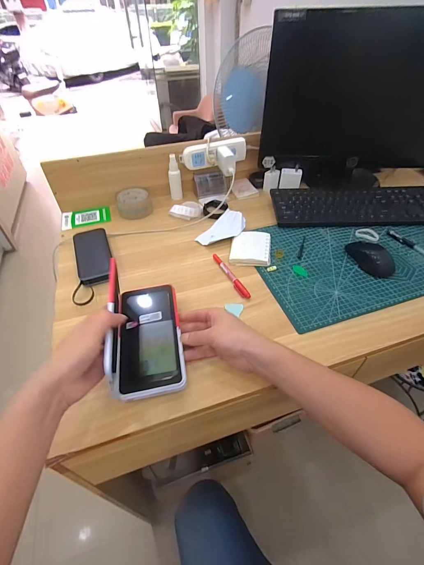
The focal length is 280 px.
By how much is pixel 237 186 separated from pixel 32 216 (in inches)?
77.22

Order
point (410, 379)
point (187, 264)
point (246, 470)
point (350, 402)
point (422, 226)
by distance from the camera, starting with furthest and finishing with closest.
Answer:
1. point (246, 470)
2. point (410, 379)
3. point (422, 226)
4. point (187, 264)
5. point (350, 402)

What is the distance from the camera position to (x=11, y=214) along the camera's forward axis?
79.31 inches

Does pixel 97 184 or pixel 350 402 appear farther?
pixel 97 184

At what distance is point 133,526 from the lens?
2.873 feet

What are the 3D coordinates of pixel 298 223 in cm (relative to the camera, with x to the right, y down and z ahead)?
(20.5, -14.1, 67.4)

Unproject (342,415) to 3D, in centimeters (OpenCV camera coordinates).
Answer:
(15.6, 16.0, 33.9)

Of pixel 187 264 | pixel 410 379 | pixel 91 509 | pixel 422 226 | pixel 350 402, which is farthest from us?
pixel 91 509

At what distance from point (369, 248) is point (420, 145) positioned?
0.449 meters

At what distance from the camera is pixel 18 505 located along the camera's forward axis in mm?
257

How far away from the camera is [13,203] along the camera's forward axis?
2114 mm

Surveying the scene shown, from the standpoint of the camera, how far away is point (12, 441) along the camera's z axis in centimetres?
25.8

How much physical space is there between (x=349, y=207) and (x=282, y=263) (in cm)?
26.1

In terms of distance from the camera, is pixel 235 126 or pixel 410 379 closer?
pixel 410 379

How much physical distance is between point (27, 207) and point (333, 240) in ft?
7.794

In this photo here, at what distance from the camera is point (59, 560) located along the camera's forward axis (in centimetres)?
83.5

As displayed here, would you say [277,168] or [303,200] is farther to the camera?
[277,168]

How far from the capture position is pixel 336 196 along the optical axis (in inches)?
28.47

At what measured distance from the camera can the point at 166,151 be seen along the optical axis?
0.722 meters

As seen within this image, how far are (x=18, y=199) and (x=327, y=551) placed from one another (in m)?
2.711

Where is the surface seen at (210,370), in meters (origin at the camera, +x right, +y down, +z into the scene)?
(-0.003, 0.135, 0.431)

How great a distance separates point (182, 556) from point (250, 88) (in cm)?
120.6

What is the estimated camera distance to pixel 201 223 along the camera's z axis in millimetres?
695
